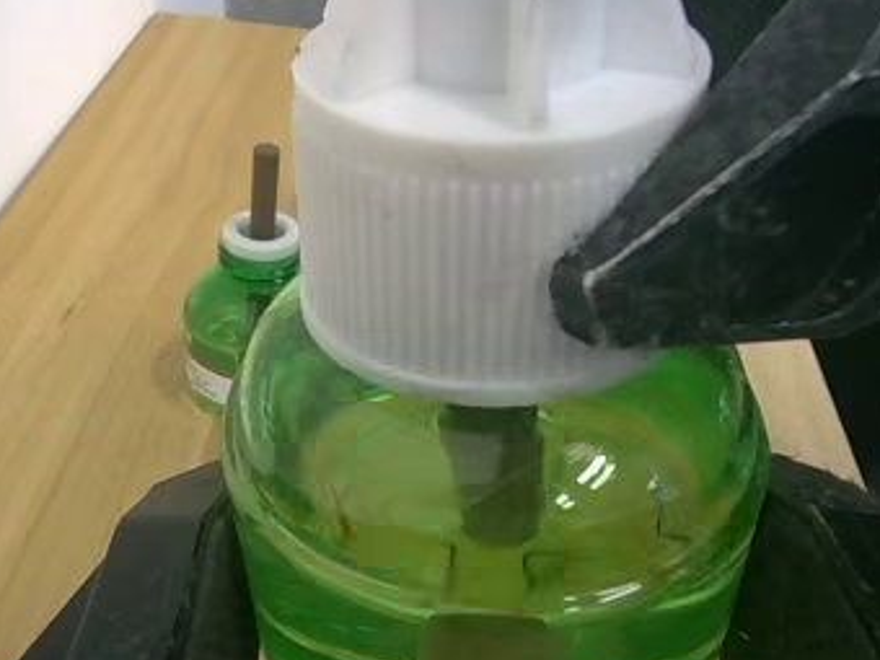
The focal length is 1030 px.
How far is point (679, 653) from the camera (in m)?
0.08
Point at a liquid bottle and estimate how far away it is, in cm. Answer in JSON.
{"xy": [498, 511], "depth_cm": 7.1}
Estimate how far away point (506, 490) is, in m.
0.07
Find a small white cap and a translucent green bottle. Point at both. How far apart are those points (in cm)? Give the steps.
Small white cap: at (506, 58), depth ≈ 5.8 cm
Translucent green bottle: at (493, 588), depth ≈ 7.2 cm
Difference in the image plane ≈ 3.3 cm
Depth difference = 7.2 − 5.8 = 1.4 cm
Straight-line distance = √(difference in the image plane² + depth difference²) = √(3.3² + 1.4²) = 3.6 cm
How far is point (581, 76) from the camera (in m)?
0.06
